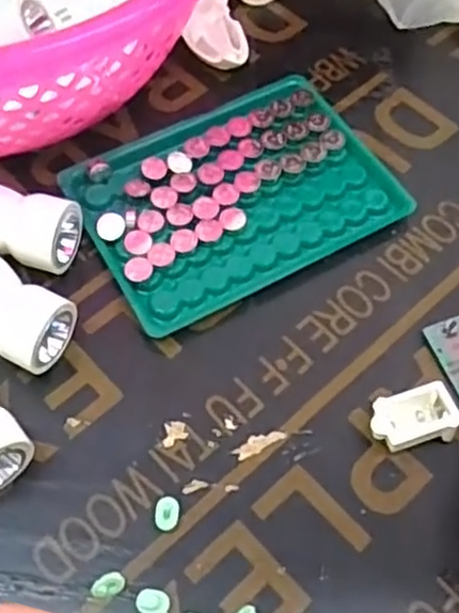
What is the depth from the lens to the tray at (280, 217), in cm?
32.1
